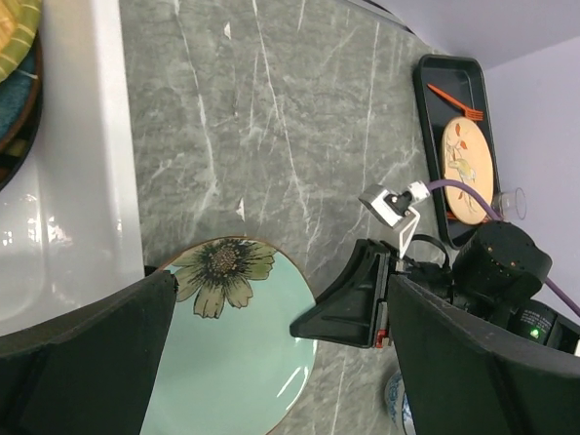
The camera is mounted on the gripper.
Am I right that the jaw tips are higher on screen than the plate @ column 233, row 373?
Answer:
yes
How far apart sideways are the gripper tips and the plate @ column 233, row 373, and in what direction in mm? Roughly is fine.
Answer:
left 53
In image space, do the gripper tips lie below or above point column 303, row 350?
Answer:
above
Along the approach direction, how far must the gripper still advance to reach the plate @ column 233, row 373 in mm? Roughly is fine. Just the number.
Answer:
45
